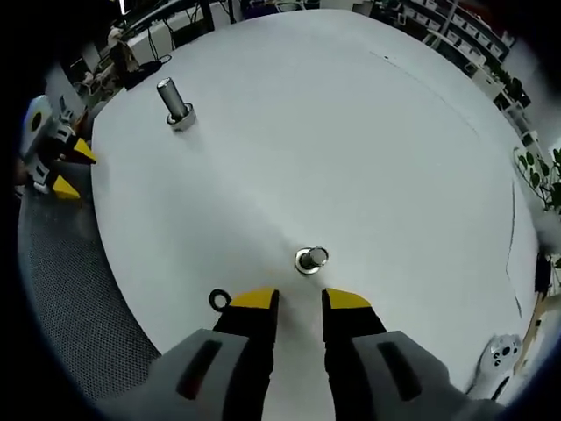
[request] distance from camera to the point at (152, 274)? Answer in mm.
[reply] 130
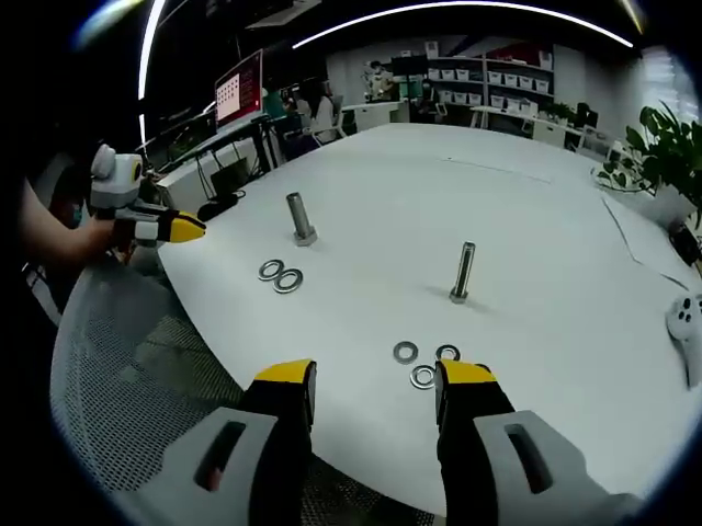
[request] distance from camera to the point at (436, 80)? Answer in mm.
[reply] 3936
